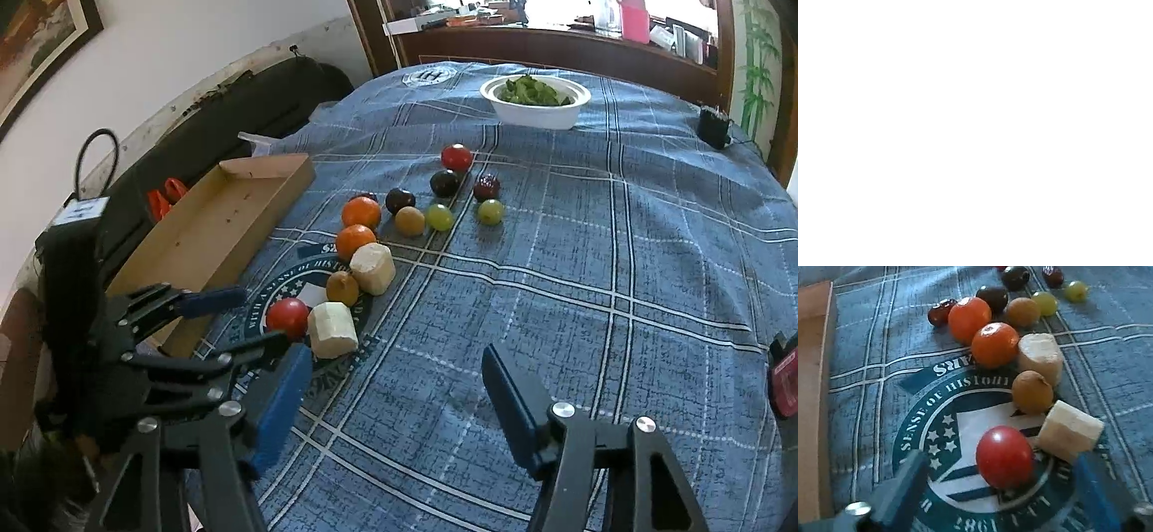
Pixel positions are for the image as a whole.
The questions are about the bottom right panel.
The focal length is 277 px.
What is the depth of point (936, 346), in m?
0.22
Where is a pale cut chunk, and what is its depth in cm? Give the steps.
Pixel: (1070, 429)
Opposite edges: (1043, 421), (1094, 447)
Size in pixels = sqrt((1094 - 1043)**2 + (447 - 421)**2) = 57 px
Physical size ~ 3.1 cm
Distance = focal length * physical size / size in pixels = 277 * 3.1 / 57 = 15.1 cm
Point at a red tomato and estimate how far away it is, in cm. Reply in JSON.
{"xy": [1004, 456], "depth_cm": 13.1}
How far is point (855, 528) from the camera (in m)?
0.06
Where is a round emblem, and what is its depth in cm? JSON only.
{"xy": [960, 437], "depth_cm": 16.8}
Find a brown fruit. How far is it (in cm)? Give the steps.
Pixel: (1032, 391)
Opposite edges: (1016, 409), (1046, 379)
Size in pixels = sqrt((1046 - 1016)**2 + (409 - 379)**2) = 42 px
Physical size ~ 2.6 cm
Distance = focal length * physical size / size in pixels = 277 * 2.6 / 42 = 17.1 cm
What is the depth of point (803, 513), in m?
0.12
